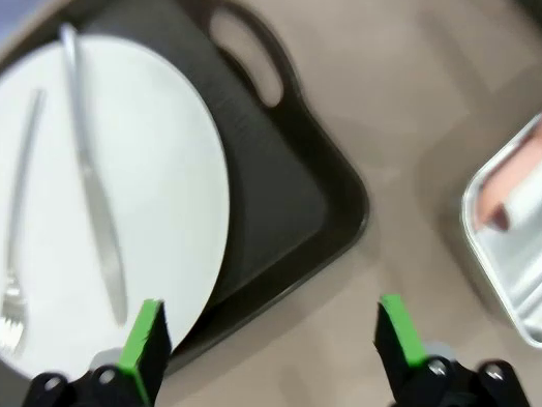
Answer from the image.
Seen from the camera, point [127, 111] lies at a depth of 246 mm.
The range from the camera to point [399, 248] is 246 mm.
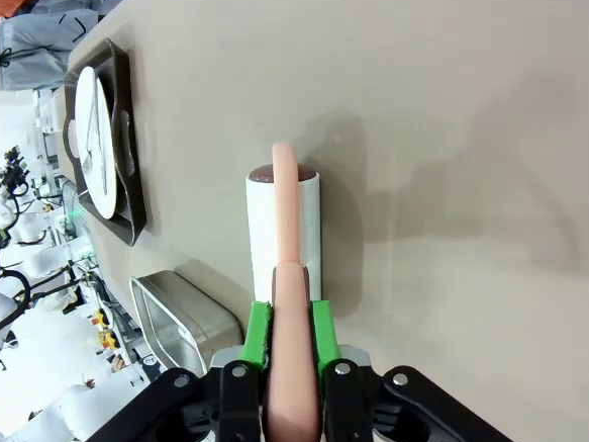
Seen from the camera, point [569, 391] lies at a depth of 139 mm.
The range from the camera to point [63, 320] is 2870 mm.
